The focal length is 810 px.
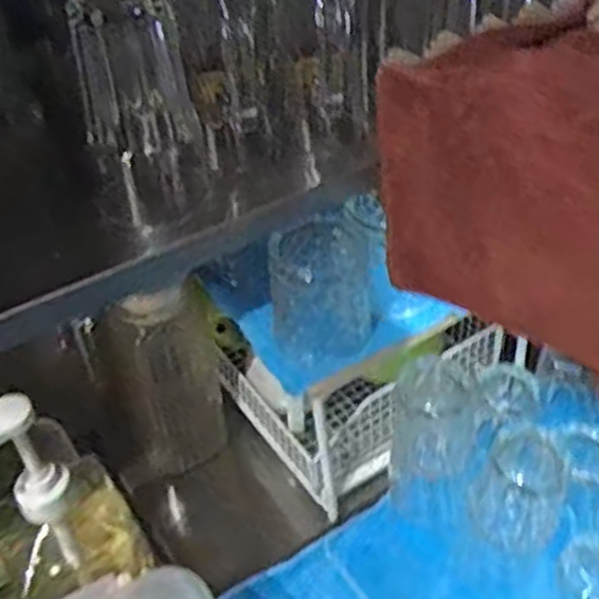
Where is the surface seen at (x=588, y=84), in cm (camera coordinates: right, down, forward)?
(20.2, -15.0, 55.0)

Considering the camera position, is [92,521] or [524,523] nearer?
[524,523]

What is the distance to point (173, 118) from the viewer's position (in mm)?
579

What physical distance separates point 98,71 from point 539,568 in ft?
1.68

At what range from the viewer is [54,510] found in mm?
636

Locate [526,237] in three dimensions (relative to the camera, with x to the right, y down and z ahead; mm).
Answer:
(141, -39, 497)

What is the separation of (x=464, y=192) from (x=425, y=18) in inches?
9.66

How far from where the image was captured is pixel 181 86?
594mm

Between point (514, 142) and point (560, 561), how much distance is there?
336 millimetres

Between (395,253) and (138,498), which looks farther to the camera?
(138,498)

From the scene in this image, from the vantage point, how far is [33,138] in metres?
0.69

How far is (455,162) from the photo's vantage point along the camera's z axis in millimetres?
523

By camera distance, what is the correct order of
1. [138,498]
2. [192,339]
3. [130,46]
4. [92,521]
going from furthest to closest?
[138,498] → [192,339] → [92,521] → [130,46]

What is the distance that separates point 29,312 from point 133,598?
0.804 feet

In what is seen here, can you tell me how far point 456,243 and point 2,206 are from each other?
382mm

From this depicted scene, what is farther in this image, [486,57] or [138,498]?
[138,498]

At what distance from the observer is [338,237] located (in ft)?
2.29

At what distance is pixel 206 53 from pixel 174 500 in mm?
479

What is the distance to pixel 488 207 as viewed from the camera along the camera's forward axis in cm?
51.5

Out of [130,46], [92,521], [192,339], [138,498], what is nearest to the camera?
[130,46]

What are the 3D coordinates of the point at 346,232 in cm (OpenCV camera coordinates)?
(4.1, -5.8, 69.8)

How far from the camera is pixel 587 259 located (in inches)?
17.92

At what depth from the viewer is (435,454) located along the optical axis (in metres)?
0.70
